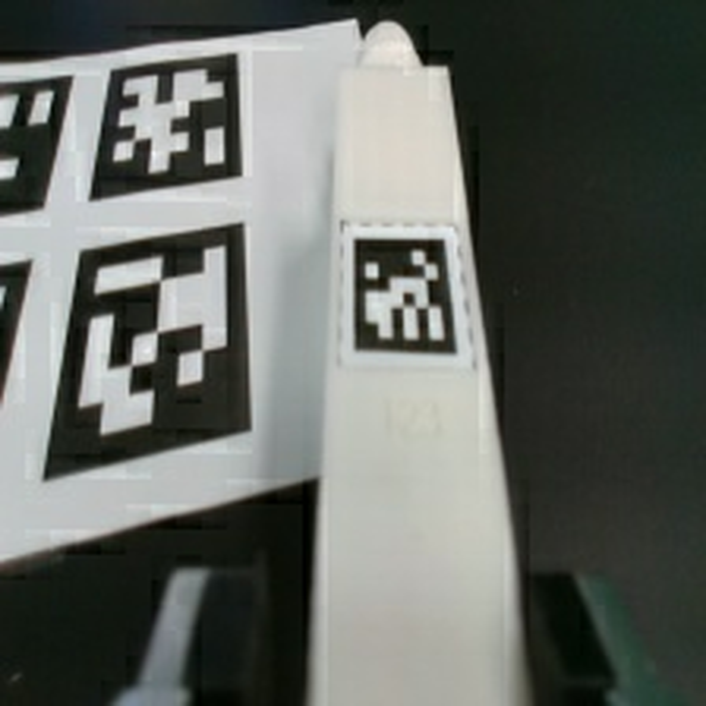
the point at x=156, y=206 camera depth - 16.0 cm
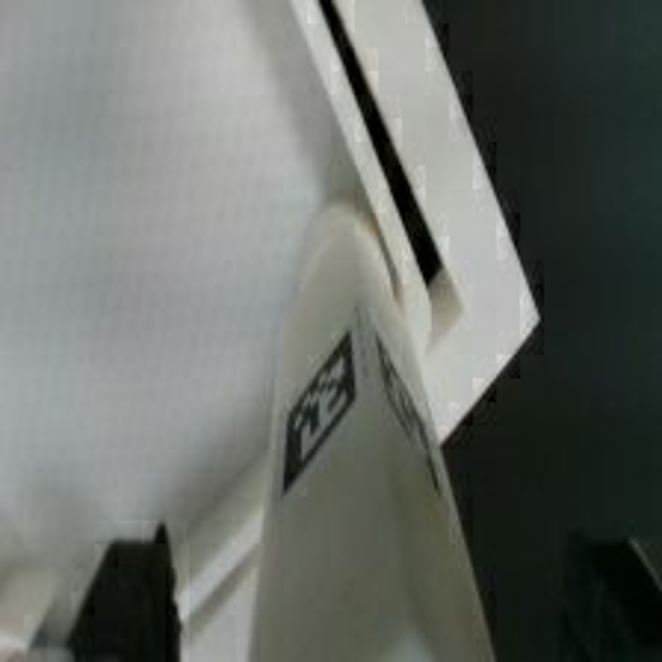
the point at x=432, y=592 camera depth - 6.7 cm
